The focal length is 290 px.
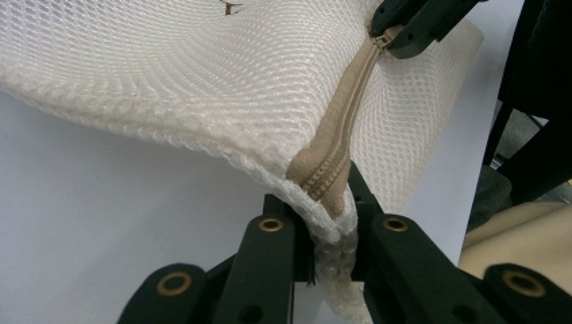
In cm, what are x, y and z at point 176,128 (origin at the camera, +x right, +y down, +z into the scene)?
(-3.1, -0.9, 8.3)

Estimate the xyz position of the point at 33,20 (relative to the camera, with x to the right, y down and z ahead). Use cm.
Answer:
(-9.8, -5.4, 11.2)

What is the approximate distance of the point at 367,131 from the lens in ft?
0.46

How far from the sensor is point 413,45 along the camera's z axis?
146 mm

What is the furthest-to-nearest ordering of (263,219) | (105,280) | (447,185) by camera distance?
(447,185)
(105,280)
(263,219)

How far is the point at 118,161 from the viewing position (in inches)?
5.05

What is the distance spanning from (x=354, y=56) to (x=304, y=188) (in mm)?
87

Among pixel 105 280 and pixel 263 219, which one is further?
pixel 105 280

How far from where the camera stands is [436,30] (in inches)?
5.67

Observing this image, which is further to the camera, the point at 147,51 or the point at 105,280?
the point at 147,51

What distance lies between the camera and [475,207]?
22.8 centimetres

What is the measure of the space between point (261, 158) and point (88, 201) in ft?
0.28

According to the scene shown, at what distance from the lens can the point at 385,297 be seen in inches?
2.60

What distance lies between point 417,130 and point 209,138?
0.408 feet

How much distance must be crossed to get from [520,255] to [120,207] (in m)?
0.23

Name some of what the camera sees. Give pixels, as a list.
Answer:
- zipper (347, 122)

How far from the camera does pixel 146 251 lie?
0.11m

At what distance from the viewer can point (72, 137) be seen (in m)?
0.13
